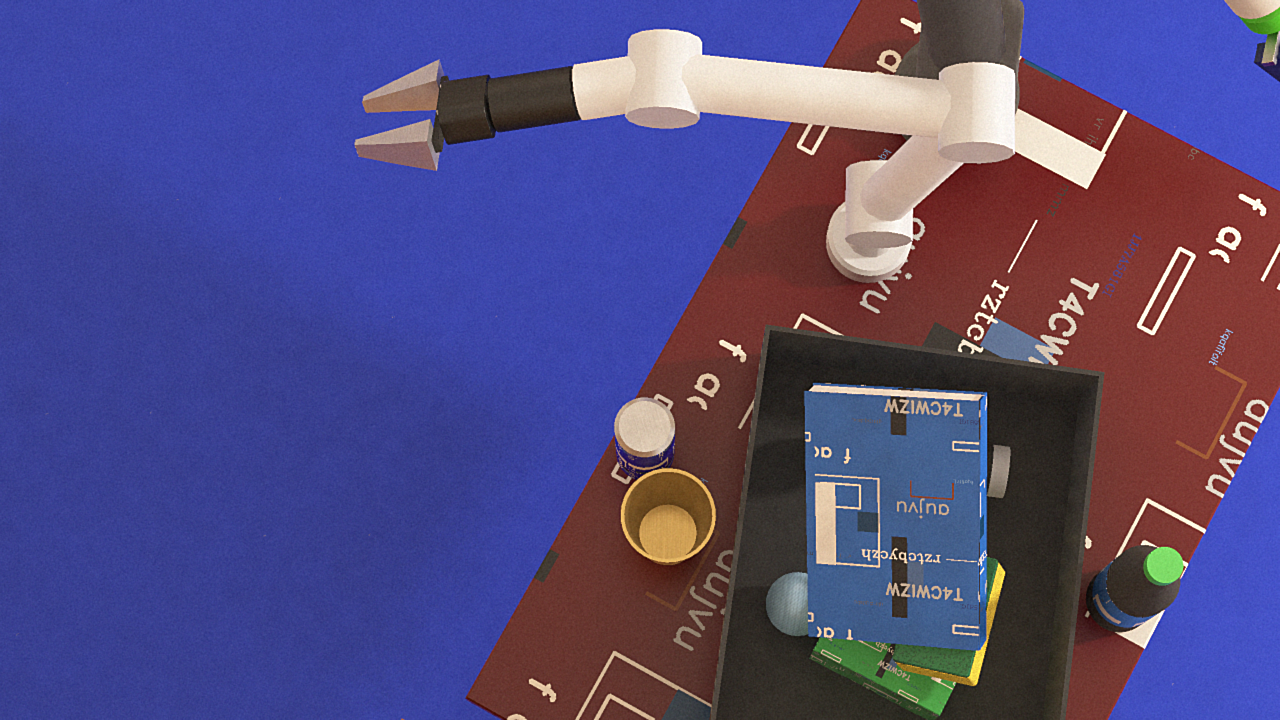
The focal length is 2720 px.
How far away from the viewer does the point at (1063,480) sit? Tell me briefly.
The depth of the point at (1063,480) is 2.49 metres.
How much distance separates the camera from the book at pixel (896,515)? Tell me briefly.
In camera coordinates, the book at pixel (896,515) has a depth of 2.31 metres.
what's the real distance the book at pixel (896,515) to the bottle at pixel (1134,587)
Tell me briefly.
The book at pixel (896,515) and the bottle at pixel (1134,587) are 0.21 metres apart.
